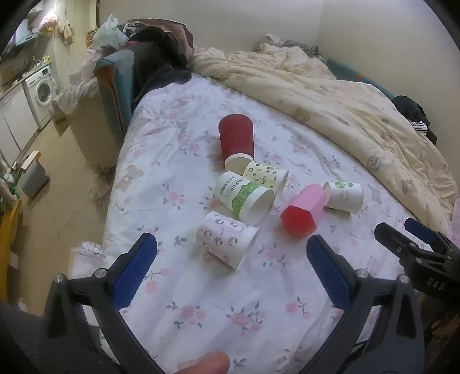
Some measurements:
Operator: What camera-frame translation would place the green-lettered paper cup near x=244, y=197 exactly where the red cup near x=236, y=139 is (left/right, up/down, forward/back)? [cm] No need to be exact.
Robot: left: 1 cm / up: 11 cm / forward: 10 cm
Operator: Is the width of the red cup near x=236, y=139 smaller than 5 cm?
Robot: no
